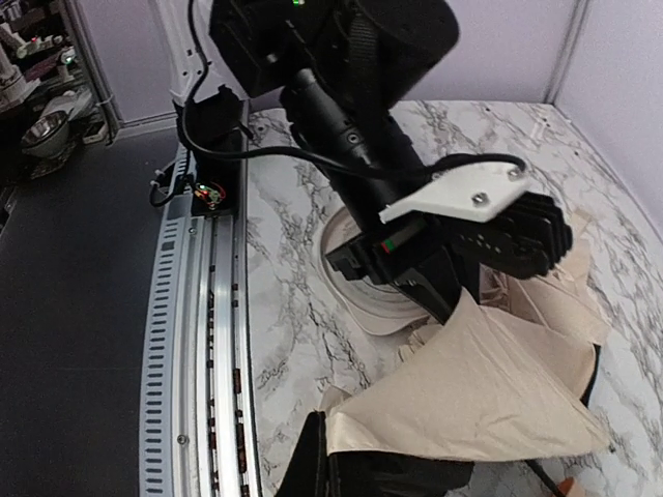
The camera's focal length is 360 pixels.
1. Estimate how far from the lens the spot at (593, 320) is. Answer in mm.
331 mm
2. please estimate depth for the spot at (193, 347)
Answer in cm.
37.0 cm
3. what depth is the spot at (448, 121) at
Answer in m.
0.627 m
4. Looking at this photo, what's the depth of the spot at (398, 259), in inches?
7.5 in
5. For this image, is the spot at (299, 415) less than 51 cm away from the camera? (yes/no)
Yes
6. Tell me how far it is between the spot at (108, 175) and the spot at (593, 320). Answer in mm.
772 mm
